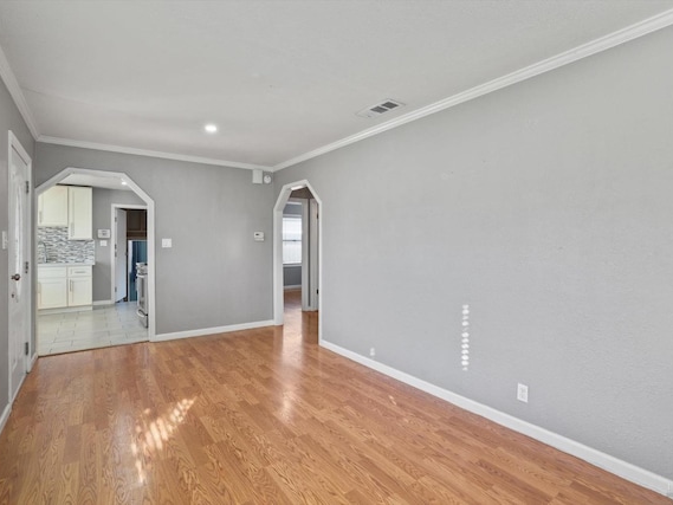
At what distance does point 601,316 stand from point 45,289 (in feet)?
27.3

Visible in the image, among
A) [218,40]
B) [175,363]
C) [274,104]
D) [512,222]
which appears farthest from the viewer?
[175,363]

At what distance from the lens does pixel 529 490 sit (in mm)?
1977

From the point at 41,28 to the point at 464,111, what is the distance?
2.92m

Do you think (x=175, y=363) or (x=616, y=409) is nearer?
(x=616, y=409)

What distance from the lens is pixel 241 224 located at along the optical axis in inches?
216

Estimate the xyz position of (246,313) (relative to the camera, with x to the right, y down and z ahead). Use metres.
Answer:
(-1.41, 0.97, 5.53)

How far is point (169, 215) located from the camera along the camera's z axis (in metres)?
4.89

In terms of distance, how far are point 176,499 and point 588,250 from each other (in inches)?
109

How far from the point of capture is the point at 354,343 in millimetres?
4133

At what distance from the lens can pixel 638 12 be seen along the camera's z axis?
1.90 meters

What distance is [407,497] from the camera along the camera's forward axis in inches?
75.1

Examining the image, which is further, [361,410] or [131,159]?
[131,159]

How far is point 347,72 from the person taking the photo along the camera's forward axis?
101 inches

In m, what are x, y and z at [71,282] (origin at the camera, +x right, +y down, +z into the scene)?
(-5.18, 0.58, 6.81)

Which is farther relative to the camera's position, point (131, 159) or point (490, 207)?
point (131, 159)

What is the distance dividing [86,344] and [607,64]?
6019 millimetres

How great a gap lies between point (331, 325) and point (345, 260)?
89cm

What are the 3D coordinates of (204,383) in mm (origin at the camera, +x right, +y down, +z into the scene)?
(-1280, 1267, 3390)

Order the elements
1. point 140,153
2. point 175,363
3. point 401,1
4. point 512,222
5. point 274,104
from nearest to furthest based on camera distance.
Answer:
point 401,1 → point 512,222 → point 274,104 → point 175,363 → point 140,153

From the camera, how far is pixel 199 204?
16.8ft

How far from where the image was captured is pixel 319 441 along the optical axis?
243 cm

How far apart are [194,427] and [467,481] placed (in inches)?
73.8
